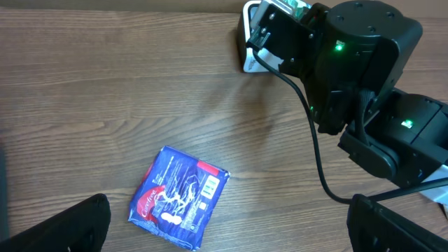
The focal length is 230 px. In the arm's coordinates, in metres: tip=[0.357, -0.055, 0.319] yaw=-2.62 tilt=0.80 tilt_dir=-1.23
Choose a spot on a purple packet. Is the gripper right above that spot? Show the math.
Purple packet: pixel (175, 199)
Going straight down, the gripper lands at: (190, 204)
Offset right in the picture: about -0.022 m
Offset up in the picture: about 0.007 m
Picture right, in the arm's axes = (cos(yaw), sin(yaw)) = (cos(-2.62), sin(-2.62)) = (-0.867, -0.498)
Picture up, in the arm's axes = (-sin(yaw), cos(yaw)) = (0.498, -0.867)
Move = offset right * picture right + offset up * picture up = -0.022 * (-0.867, -0.498) + 0.007 * (0.498, -0.867) = (0.023, 0.005) m
Goal = tip + move = (0.357, -0.055) + (0.023, 0.005) = (0.380, -0.050) m
Length of the move = sqrt(0.023^2 + 0.005^2) = 0.024 m
Lined up (within 0.02 m)? 0.024 >= 0.02, so no
